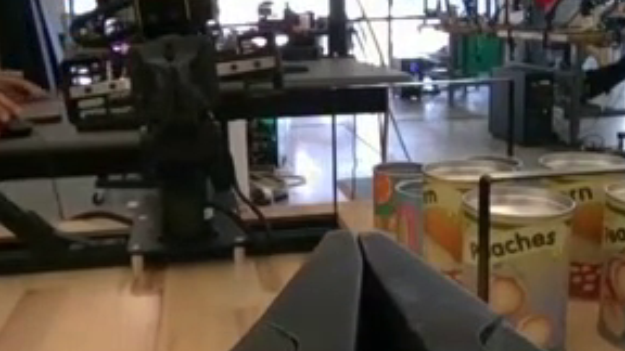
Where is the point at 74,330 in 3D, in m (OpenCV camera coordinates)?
(-0.205, 0.133, 0.611)

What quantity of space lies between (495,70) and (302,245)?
4564 mm

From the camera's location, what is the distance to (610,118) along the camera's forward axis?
5.071 meters

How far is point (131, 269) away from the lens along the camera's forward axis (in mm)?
745

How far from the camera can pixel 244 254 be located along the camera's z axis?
772mm

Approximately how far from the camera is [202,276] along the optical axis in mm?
720

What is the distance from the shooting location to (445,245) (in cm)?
51.4

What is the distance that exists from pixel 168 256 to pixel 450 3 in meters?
4.723

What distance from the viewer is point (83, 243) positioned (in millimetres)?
747

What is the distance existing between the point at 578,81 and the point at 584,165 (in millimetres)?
4592

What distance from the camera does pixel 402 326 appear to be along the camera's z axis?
79 millimetres

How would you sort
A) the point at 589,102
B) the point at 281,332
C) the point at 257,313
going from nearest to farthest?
the point at 281,332, the point at 257,313, the point at 589,102

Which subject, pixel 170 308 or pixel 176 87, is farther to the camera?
pixel 170 308

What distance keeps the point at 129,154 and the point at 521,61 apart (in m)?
4.404

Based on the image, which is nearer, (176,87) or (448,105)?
(176,87)

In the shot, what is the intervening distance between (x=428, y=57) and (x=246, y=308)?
187.00 inches

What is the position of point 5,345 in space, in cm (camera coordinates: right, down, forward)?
(-25.3, 14.0, 58.2)

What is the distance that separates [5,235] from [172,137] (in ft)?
0.784

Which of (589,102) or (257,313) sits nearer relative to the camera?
(257,313)

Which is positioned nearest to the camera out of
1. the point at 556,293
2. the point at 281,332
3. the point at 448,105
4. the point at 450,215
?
the point at 281,332

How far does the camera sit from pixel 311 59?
1.469 m

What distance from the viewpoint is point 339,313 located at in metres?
0.078

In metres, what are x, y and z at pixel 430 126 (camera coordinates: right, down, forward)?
(0.831, -0.350, 5.016)
